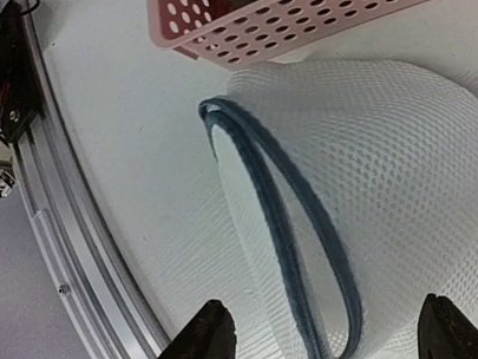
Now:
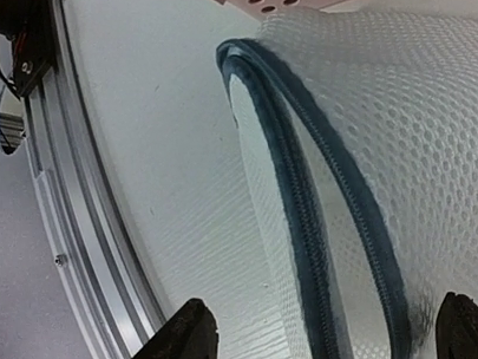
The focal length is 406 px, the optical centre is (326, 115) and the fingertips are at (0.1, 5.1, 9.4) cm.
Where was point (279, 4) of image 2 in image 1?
[242, 55]
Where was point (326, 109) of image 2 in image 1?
[287, 150]
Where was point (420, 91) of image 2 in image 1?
[353, 130]
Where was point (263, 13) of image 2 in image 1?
[230, 63]
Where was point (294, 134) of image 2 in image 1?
[267, 168]
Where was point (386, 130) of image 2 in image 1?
[329, 161]
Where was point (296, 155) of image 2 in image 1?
[270, 182]
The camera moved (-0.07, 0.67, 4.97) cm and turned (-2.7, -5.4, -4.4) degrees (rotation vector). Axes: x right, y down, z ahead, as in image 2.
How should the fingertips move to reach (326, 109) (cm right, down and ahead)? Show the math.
Same point in image 1: (287, 150)
Lens distortion: small
Corrected for the turn = (287, 150) rotated by (2.7, 5.4, 4.4) degrees = (324, 129)
Disparity in y = 129 - 109 = 20 px
Pixels from centre = 129 - 115 = 14 px
Depth = (focal length * move down - pixels from centre * move ahead) / disparity = (406 * 0.67 - 14 * 4.97) / 20 = (272.02 - 69.58) / 20 = 202.44 / 20 = 10.1 cm
Right of the camera = (x - centre x) * depth / focal length = (326 - 326) * 10.1 / 406 = 0.0 cm
Down from the camera = (y - centre y) * depth / focal length = (109 - 115) * 10.1 / 406 = -0.1 cm
Offset = (right, down, depth) - fingertips = (0.0, -0.1, 10.1) - (0.1, 5.1, 9.4) = (-0.1, -5.2, 0.7) cm
Between the fingers? no
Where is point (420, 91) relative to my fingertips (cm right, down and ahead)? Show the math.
Same point in image 1: (353, 130)
Lens distortion: small
Corrected for the turn = (353, 130) rotated by (2.7, 5.4, 4.4) degrees = (391, 114)
Disparity in x = 391 - 420 = -29 px
Pixels from centre = 391 - 326 = 65 px
Depth = (focal length * move right - pixels from centre * move ahead) / disparity = (406 * (-0.07) - 65 * 4.97) / (-29) = (-28.42 - 323.05) / (-29) = -351.47 / (-29) = 12.1 cm
Right of the camera = (x - centre x) * depth / focal length = (420 - 326) * 12.1 / 406 = 2.8 cm
Down from the camera = (y - centre y) * depth / focal length = (91 - 115) * 12.1 / 406 = -0.7 cm
Offset = (right, down, depth) - fingertips = (2.8, -0.7, 12.1) - (0.1, 5.1, 9.4) = (2.7, -5.8, 2.7) cm
Between the fingers? no
